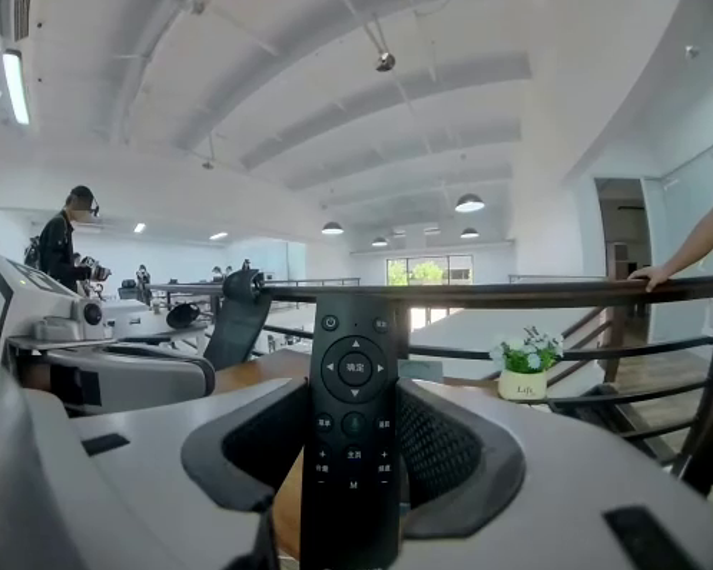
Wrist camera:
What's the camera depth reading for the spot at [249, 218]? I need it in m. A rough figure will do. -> Roughly 4.5 m.
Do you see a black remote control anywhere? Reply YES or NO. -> YES
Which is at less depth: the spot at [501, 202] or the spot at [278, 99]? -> Pretty sure it's the spot at [278, 99].
